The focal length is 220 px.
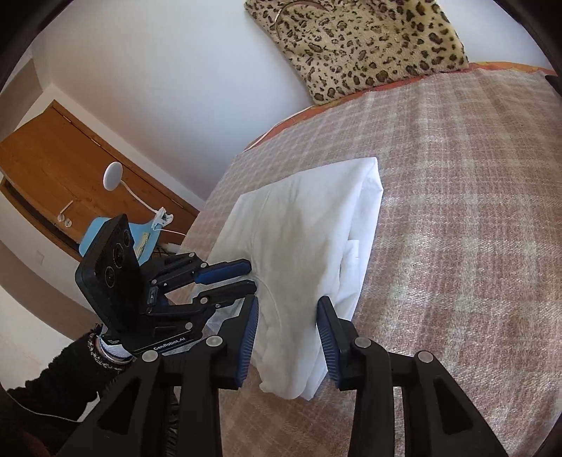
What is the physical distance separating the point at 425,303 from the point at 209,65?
0.79 m

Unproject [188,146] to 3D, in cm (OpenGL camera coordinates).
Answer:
(-52.3, 54.6, -102.8)

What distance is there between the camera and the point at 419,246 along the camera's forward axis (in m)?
0.13

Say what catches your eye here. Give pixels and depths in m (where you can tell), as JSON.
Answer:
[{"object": "wooden door", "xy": [70, 169]}, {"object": "white lamp", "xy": [112, 174], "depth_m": 0.512}, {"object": "garment", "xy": [302, 239]}]

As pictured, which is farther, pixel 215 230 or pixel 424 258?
pixel 215 230

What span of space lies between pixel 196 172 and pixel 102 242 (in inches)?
54.38

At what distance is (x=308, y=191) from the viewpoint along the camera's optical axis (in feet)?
0.57

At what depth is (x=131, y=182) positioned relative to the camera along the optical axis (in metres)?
1.30

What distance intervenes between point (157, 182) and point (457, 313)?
1.88 metres

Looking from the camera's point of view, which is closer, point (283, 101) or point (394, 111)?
point (394, 111)

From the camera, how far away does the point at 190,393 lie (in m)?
0.05

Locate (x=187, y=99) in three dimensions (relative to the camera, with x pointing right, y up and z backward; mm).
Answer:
(-391, 591, -671)

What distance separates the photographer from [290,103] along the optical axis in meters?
0.55

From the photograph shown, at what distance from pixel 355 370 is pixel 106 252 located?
15.2 cm

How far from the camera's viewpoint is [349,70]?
31.0 centimetres

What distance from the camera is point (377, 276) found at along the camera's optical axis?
14.1cm

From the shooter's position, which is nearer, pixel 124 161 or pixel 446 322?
pixel 446 322

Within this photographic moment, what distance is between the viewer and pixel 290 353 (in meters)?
0.12
